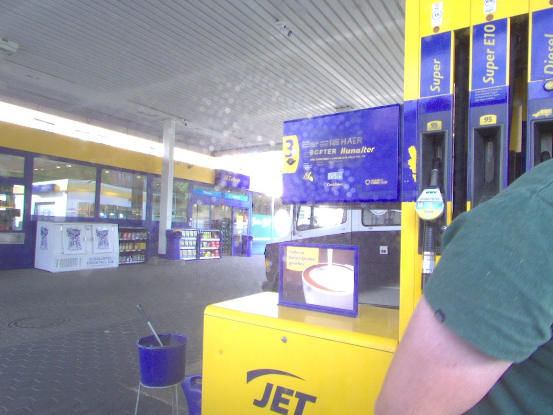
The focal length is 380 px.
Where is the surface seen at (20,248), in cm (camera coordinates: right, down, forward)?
(-646, 101, 957)

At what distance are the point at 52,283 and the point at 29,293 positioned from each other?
1.04 meters

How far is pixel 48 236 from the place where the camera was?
31.2 feet

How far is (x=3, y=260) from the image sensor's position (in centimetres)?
926

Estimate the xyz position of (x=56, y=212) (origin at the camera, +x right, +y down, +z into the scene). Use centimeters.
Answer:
(-626, 14, 1084)

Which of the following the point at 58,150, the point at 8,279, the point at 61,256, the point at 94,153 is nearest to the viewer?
the point at 8,279

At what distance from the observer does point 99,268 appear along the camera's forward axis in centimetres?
1037

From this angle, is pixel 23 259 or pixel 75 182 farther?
pixel 75 182

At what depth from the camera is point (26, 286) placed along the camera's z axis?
7582 millimetres

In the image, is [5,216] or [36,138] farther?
[5,216]

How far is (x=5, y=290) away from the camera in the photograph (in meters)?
7.13

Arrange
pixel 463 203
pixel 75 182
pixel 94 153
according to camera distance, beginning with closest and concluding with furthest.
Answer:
pixel 463 203
pixel 94 153
pixel 75 182

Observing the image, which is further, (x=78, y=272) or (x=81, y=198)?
(x=81, y=198)

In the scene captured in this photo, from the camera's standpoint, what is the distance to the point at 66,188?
49.4 feet

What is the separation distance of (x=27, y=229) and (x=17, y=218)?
358 mm

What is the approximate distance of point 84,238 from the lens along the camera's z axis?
1000cm

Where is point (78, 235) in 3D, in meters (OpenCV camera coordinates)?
(-5.13, 0.71, 9.86)

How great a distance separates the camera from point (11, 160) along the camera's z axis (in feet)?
33.7

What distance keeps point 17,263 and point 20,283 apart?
2.07 meters

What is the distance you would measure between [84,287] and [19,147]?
411cm

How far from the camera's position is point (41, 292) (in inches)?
285

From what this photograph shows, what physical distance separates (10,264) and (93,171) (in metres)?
4.31

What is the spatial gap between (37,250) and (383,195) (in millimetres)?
10810
